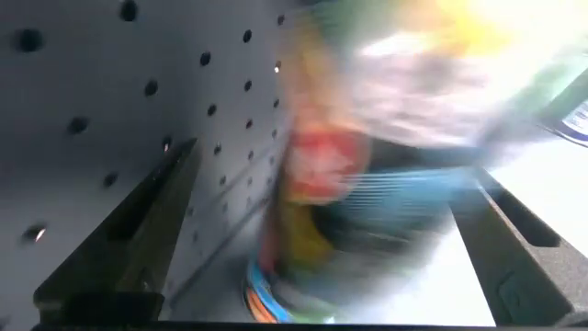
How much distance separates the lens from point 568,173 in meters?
0.343
